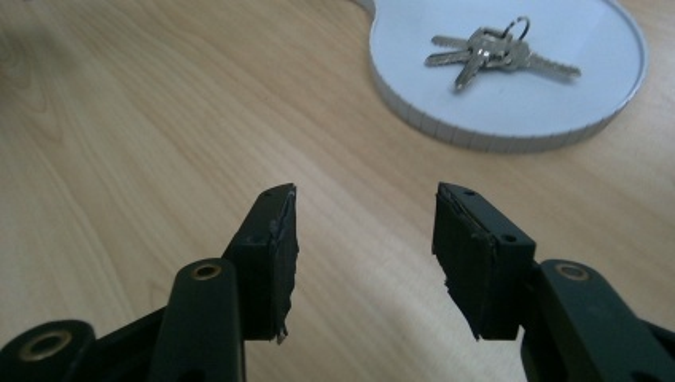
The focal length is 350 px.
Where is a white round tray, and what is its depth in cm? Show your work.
Pixel: (510, 131)
Endpoints: (374, 76), (643, 76)
Span in pixels = 643 − 374 = 269 px
True span ≈ 15.7 cm
Distance = focal length × true span ÷ span in pixels = 350 × 15.7 ÷ 269 = 20.4 cm
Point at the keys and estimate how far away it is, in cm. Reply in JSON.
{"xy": [495, 54], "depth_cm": 21.0}
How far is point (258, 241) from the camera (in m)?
0.074
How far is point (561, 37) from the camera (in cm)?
22.5
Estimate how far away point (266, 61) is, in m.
0.260
